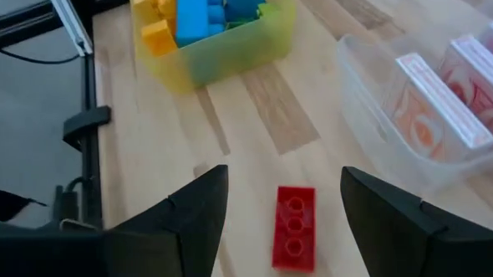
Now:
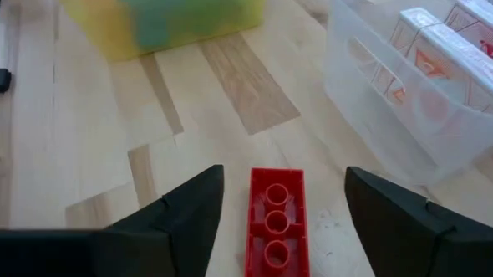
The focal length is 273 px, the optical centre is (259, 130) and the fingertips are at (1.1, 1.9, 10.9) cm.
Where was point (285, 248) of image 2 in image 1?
[300, 243]
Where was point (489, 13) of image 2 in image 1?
[476, 56]
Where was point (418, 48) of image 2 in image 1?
[409, 91]
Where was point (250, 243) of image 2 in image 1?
[276, 239]
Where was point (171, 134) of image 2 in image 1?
[222, 155]
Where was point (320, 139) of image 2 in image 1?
[336, 158]
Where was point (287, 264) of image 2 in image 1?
[301, 254]
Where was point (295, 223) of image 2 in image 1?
[308, 226]
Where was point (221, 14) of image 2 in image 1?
[256, 51]
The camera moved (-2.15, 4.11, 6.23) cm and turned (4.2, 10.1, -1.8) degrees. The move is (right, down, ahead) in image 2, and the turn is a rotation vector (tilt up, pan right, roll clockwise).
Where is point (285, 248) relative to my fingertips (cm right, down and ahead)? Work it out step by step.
Same point in image 1: (300, 243)
Lens distortion: small
Without the rotation = (300, 243) rotated by (-4.2, -10.1, 1.8) degrees = (248, 267)
Shift in x = 248 − 285 = -37 px
Pixels from centre = 248 − 259 = -11 px
Depth = (focal length × move right − pixels from centre × move ahead) / shift = (273 × (-2.15) − (-11) × 6.23) / (-37) = (-586.95 − (-68.53)) / (-37) = -518.42 / (-37) = 14.0 cm
Right of the camera = (x − centre x) × depth / focal length = (285 − 259) × 14.0 / 273 = 1.3 cm
Down from the camera = (y − centre y) × depth / focal length = (248 − 130) × 14.0 / 273 = 6.1 cm
From the fingertips = (right, down, depth) − fingertips = (1.3, 6.1, 14.0) − (1.1, 1.9, 10.9) = (0.2, 4.2, 3.1) cm
Would the fingertips close on that exact spot? no
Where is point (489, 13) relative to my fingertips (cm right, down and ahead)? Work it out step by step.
Same point in image 1: (476, 56)
Lens distortion: small
Without the rotation = (476, 56) rotated by (-4.2, -10.1, 1.8) degrees = (406, 89)
Shift in x = 406 − 489 = -83 px
Pixels from centre = 406 − 259 = 147 px
Depth = (focal length × move right − pixels from centre × move ahead) / shift = (273 × (-2.15) − 147 × 6.23) / (-83) = (-586.95 − 915.81) / (-83) = -1502.76 / (-83) = 18.1 cm
Right of the camera = (x − centre x) × depth / focal length = (489 − 259) × 18.1 / 273 = 15.2 cm
Down from the camera = (y − centre y) × depth / focal length = (13 − 130) × 18.1 / 273 = -7.8 cm
From the fingertips = (right, down, depth) − fingertips = (15.2, -7.8, 18.1) − (1.1, 1.9, 10.9) = (14.1, -9.7, 7.2) cm
Would the fingertips close on that exact spot? no
